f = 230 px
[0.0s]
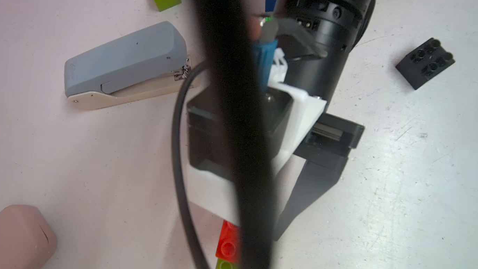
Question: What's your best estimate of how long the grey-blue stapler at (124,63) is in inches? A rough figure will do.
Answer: 5 inches.

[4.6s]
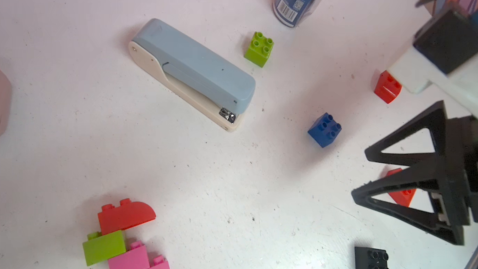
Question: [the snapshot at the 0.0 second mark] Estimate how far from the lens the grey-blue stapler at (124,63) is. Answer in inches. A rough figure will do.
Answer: 9 inches.

